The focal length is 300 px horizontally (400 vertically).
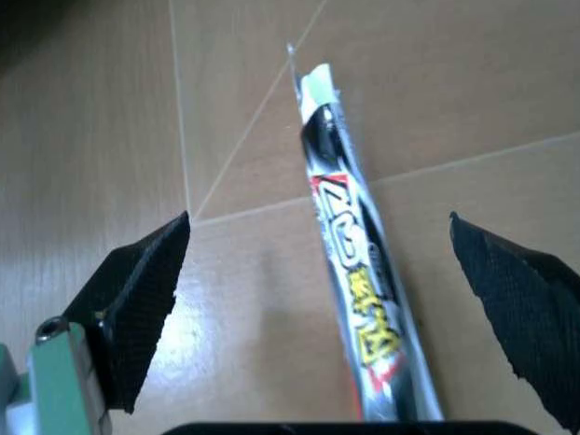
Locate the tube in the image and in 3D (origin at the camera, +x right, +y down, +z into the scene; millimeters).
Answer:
(359,292), at (39, 32, 168)

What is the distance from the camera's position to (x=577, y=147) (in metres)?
0.237

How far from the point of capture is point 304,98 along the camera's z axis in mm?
191

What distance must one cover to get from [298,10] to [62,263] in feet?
0.739

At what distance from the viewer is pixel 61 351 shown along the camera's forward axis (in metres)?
0.060

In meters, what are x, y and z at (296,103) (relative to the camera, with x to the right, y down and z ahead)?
(0.004, -0.064, 0.228)

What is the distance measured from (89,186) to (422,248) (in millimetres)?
236

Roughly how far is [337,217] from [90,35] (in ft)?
0.698

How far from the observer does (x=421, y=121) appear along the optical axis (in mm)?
234

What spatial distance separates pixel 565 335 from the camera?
0.230 ft

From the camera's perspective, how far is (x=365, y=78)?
0.239 metres

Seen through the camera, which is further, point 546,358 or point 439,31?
point 439,31

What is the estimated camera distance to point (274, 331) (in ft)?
0.649

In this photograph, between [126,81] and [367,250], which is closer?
[367,250]

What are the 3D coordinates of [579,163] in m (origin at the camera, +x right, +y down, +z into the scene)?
(0.225, -0.031, 0.234)

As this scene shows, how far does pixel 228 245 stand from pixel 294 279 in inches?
1.89

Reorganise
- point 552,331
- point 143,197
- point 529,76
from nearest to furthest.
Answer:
point 552,331
point 143,197
point 529,76

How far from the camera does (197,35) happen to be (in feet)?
0.762
